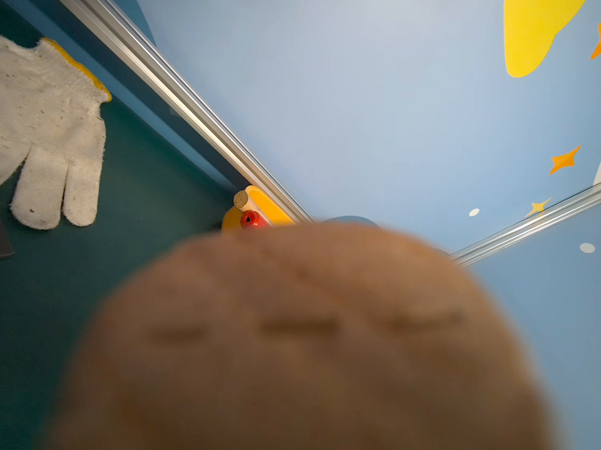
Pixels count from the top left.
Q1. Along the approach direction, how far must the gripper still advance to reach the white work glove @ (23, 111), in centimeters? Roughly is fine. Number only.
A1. 19

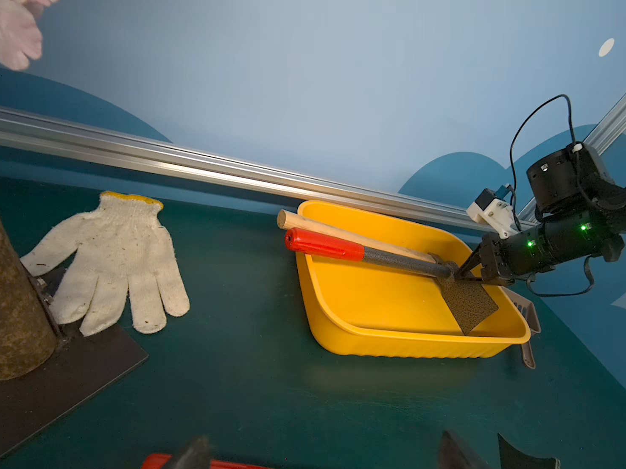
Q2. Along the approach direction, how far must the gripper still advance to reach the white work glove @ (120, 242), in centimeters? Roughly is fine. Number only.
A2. 26

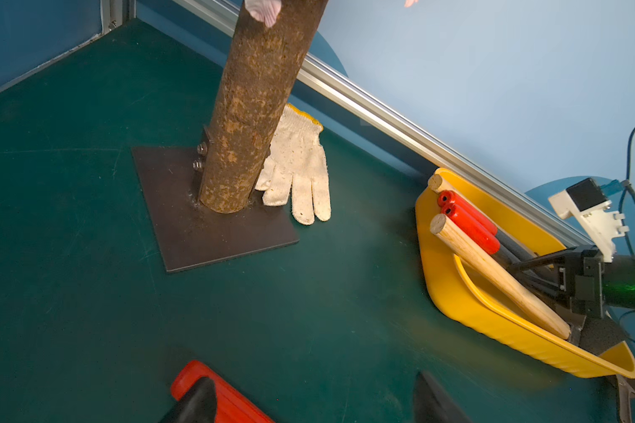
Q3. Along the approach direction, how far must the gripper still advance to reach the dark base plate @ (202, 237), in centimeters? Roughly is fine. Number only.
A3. 17

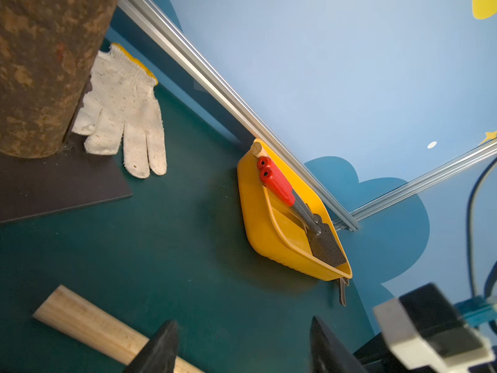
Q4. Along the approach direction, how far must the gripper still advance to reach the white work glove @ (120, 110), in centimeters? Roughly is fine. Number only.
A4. 22

